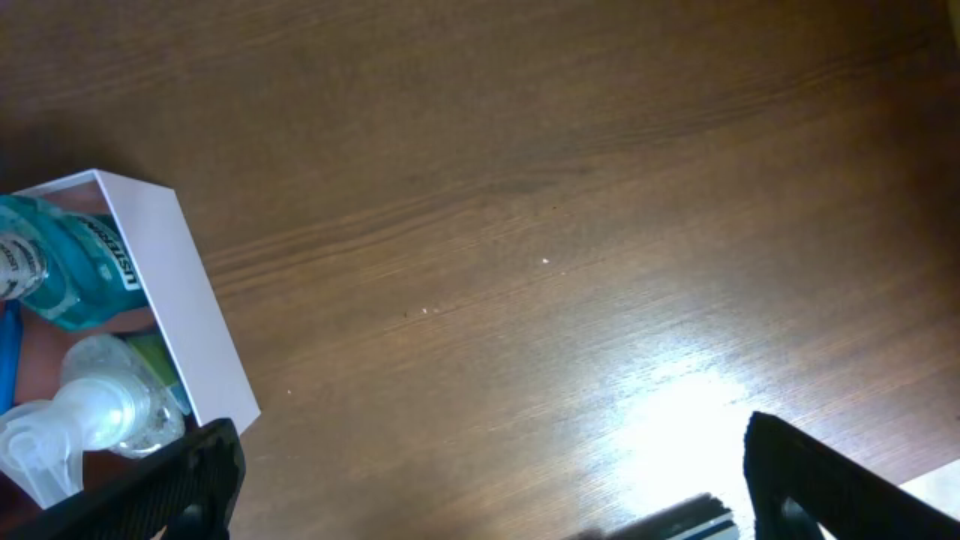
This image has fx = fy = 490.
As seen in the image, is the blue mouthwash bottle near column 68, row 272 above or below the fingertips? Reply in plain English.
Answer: The blue mouthwash bottle near column 68, row 272 appears above the fingertips in the image.
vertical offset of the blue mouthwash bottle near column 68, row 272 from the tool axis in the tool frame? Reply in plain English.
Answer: The up/down offset of the blue mouthwash bottle near column 68, row 272 from the tool axis, in the tool frame, is 0.033 m down.
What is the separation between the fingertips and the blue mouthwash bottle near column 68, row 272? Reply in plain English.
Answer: The separation between the fingertips and the blue mouthwash bottle near column 68, row 272 measures 0.259 m.
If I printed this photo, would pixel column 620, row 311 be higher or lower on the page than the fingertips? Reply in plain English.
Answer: In the photo, pixel column 620, row 311 appears higher than the fingertips.
